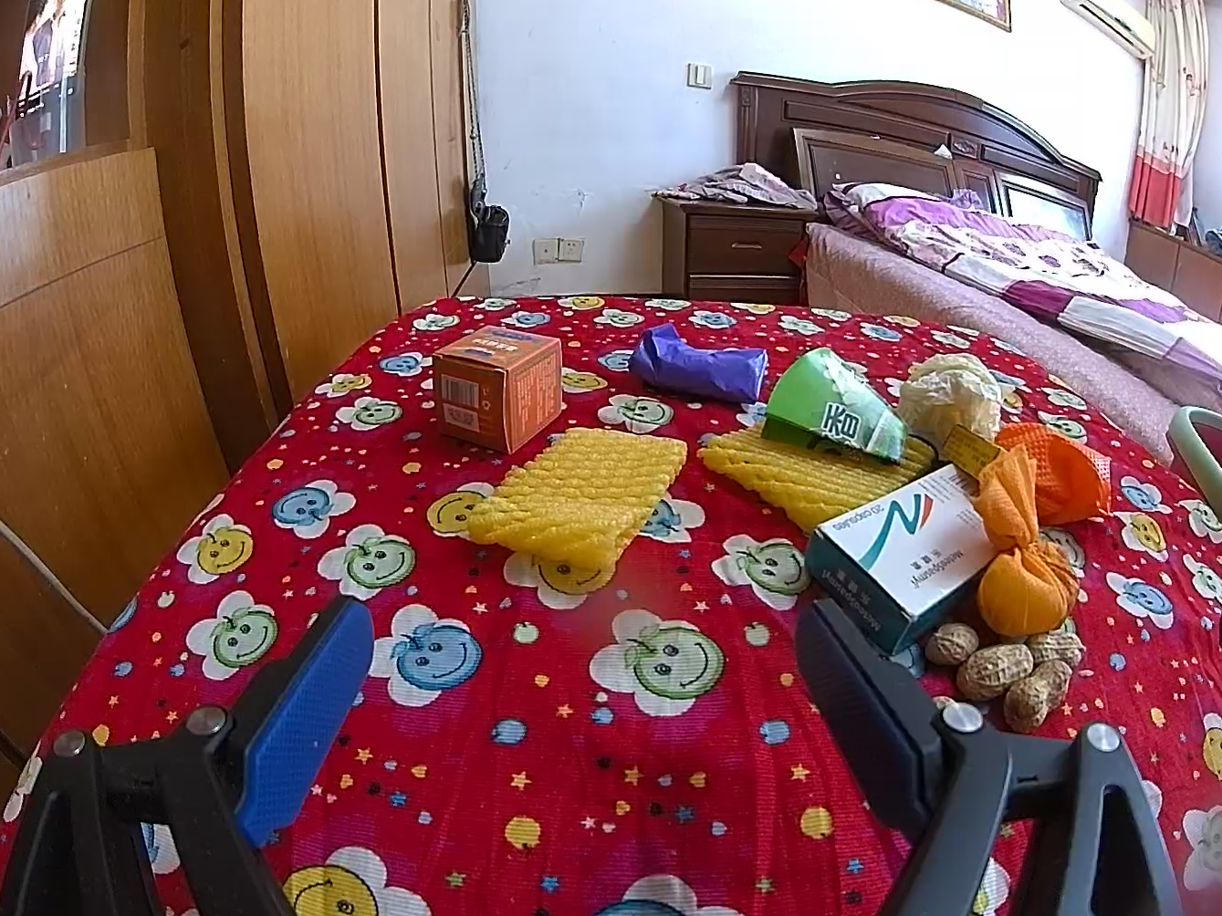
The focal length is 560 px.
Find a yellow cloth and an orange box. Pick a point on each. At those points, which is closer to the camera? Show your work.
Yellow cloth: pixel (585, 496), depth ≈ 20.9 cm
Orange box: pixel (499, 381), depth ≈ 24.3 cm
Depths: 20.9 < 24.3
Closer to the camera: yellow cloth
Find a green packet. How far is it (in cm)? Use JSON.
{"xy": [823, 406], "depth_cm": 23.0}
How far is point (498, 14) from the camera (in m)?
1.49
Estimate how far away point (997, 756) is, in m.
0.05
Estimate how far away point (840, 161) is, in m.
1.69
